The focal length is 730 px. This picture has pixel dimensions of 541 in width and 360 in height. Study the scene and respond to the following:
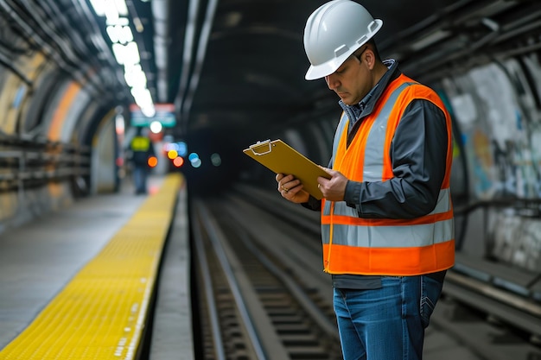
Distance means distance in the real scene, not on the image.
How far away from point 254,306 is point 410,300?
732 cm

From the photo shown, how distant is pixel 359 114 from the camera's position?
264cm

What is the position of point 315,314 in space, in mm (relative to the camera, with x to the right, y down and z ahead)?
(533, 1615, 8758)

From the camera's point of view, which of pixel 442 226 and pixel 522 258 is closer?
pixel 442 226

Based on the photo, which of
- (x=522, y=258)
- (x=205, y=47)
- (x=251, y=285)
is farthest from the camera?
(x=205, y=47)

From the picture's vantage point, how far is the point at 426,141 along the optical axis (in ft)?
7.71

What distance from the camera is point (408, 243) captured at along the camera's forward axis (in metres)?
2.45

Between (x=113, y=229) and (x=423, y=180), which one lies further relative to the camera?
(x=113, y=229)

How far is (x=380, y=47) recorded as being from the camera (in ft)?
41.4

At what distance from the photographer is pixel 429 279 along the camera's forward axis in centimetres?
247

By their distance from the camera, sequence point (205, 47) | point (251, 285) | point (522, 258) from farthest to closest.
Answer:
point (205, 47) > point (251, 285) > point (522, 258)

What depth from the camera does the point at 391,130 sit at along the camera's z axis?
8.04 feet

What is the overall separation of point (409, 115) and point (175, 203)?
16.6 metres

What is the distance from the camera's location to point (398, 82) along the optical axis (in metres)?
2.56

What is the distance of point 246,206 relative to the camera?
27812 mm

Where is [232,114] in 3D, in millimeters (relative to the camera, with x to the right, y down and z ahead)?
(-1830, -3125, 34781)

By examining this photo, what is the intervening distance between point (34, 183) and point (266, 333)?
726cm

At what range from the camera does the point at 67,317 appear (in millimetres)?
4906

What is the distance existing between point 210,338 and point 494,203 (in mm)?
4838

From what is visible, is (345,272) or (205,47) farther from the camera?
(205,47)

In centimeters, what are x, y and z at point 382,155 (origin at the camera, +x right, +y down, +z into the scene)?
(38, -8, 247)

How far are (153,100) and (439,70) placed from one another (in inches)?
439

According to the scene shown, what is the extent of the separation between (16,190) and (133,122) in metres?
9.20
